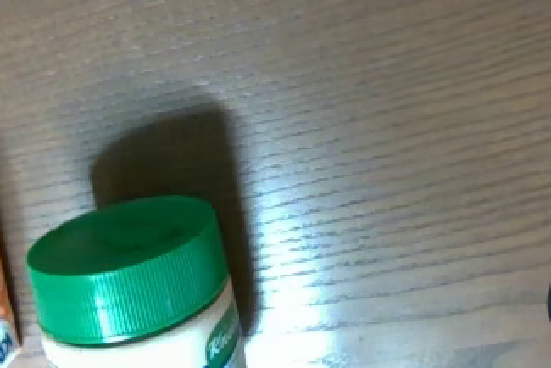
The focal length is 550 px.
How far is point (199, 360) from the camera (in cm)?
16.6
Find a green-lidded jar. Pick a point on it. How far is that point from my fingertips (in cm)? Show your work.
Where the fingertips would meet: at (260, 306), depth ≈ 9.5 cm
Green-lidded jar: at (128, 270), depth ≈ 15.8 cm
Forward = object depth − fingertip depth = 15.8 − 9.5 = 6.3 cm
Right of the fingertips ≈ -3.8 cm
Down from the fingertips ≈ 1.3 cm
Distance = √(forward² + right² + down²) = √(6.3² + (-3.8)² + 1.3²) = 7.5 cm
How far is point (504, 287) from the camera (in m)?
0.221
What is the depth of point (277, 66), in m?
0.212
